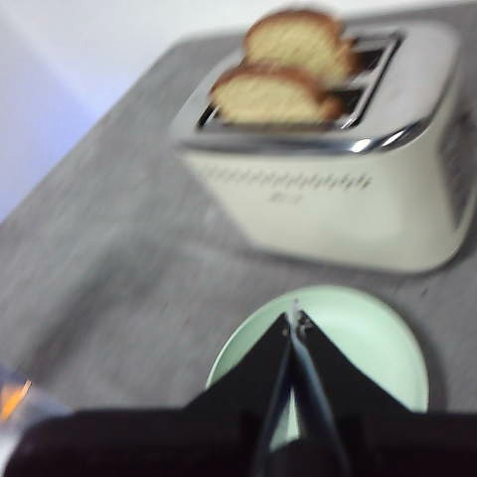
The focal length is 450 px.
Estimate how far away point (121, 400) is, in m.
0.479
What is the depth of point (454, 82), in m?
0.327
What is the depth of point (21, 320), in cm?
62.5
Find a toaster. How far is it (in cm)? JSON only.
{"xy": [373, 188], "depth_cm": 33.5}
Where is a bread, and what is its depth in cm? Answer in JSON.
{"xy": [302, 39], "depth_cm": 37.3}
